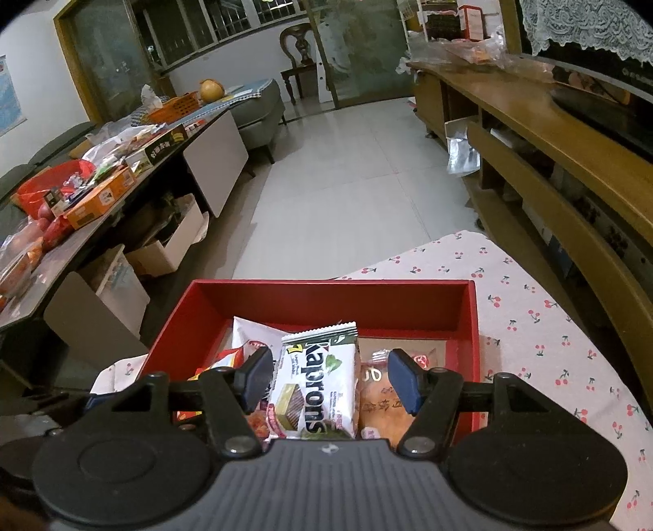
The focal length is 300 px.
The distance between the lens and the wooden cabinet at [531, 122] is 0.319 metres.
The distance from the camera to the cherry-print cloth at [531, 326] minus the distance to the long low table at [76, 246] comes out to -0.164 metres.
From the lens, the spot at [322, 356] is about 0.196 metres away.
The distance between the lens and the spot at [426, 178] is 1.015 metres.
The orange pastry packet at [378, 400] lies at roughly 0.181 metres from the camera.
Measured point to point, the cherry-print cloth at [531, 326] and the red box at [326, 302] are 0.203 metres apart.
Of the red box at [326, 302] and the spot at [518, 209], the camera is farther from the spot at [518, 209].
